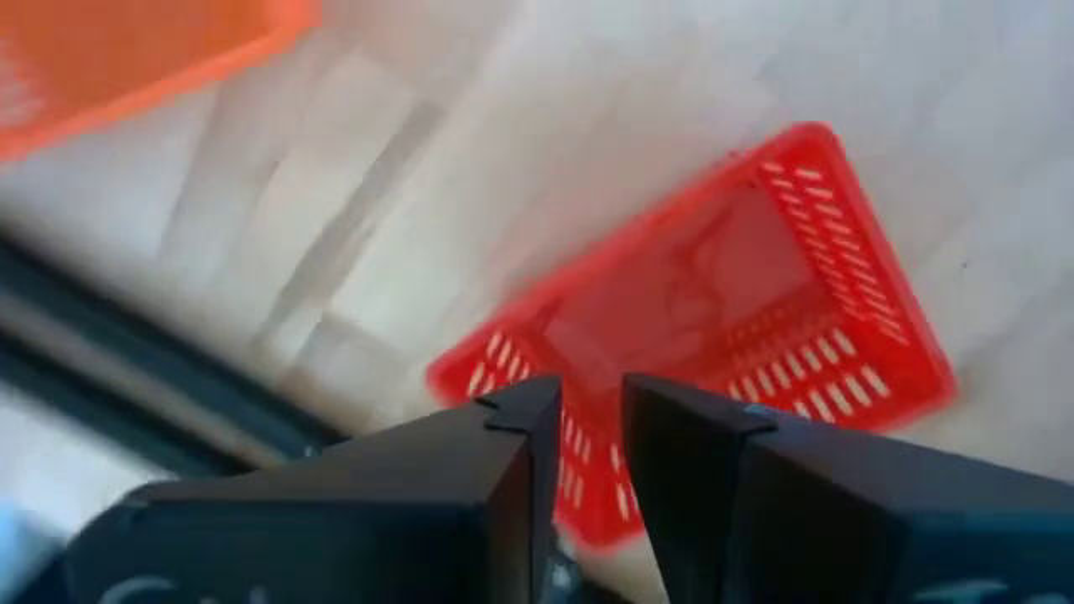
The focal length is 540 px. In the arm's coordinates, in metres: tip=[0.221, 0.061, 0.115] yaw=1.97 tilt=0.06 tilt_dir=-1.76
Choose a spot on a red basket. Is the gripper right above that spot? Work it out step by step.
Red basket: pixel (740, 296)
Where the gripper would land: (580, 259)
Error right in the picture: about 0.069 m
Error up in the picture: about -0.016 m
Picture right, in the arm's axes = (cos(yaw), sin(yaw)) = (cos(1.97), sin(1.97)) = (-0.389, 0.921)
Picture up, in the arm's axes = (-sin(yaw), cos(yaw)) = (-0.921, -0.389)
Move = error right * picture right + error up * picture up = 0.069 * (-0.389, 0.921) + (-0.016) * (-0.921, -0.389) = (-0.012, 0.070) m
Goal = tip + move = (0.221, 0.061) + (-0.012, 0.070) = (0.209, 0.131) m
Distance to move = sqrt((-0.012)^2 + 0.070^2) = 0.071 m
Lined up (within 0.02 m)? 0.071 >= 0.02, so no
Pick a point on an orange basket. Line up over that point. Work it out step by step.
Orange basket: pixel (98, 57)
Where the gripper would land: (580, 259)
Error right in the picture: about -0.179 m
Error up in the picture: about 0.079 m
Picture right, in the arm's axes = (cos(yaw), sin(yaw)) = (cos(1.97), sin(1.97)) = (-0.389, 0.921)
Picture up, in the arm's axes = (-sin(yaw), cos(yaw)) = (-0.921, -0.389)
Move = error right * picture right + error up * picture up = -0.179 * (-0.389, 0.921) + 0.079 * (-0.921, -0.389) = (-0.003, -0.196) m
Goal = tip + move = (0.221, 0.061) + (-0.003, -0.196) = (0.218, -0.135) m
Distance to move = sqrt((-0.003)^2 + (-0.196)^2) = 0.196 m
Already lined up (within 0.02 m)? 0.196 >= 0.02, so no
